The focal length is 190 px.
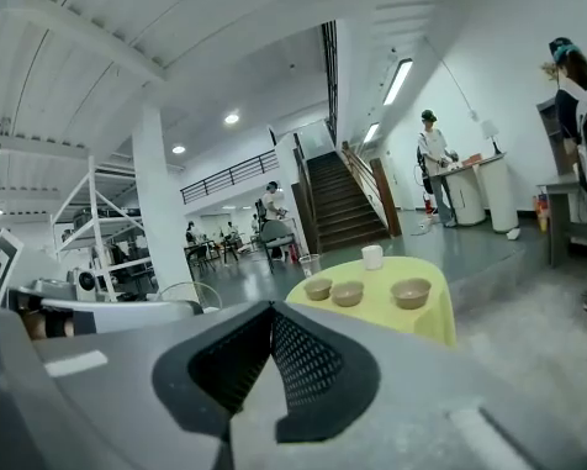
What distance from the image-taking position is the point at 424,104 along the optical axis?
91.12 inches

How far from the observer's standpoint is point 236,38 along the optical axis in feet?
3.448

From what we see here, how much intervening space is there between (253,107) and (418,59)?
5684mm

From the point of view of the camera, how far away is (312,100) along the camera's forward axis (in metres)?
5.934

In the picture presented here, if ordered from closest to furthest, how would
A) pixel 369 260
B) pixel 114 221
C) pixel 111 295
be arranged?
1. pixel 369 260
2. pixel 111 295
3. pixel 114 221

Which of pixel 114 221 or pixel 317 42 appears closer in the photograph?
pixel 114 221

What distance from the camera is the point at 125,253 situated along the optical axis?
4740 mm

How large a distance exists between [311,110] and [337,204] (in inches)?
204.72

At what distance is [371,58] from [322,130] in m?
5.586

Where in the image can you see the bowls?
(347, 295)

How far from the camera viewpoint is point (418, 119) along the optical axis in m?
2.683

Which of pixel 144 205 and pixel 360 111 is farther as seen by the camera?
pixel 360 111

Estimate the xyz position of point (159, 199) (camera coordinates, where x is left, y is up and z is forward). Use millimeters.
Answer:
(1261, 313, 1478)

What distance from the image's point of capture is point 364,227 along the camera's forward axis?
126.01 inches

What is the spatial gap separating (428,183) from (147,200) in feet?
11.695

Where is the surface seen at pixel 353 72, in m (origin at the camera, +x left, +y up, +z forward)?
(-0.853, 2.101, 1.879)

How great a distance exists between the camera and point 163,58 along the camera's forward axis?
103.0 cm

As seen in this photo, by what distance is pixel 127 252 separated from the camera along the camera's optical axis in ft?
16.630
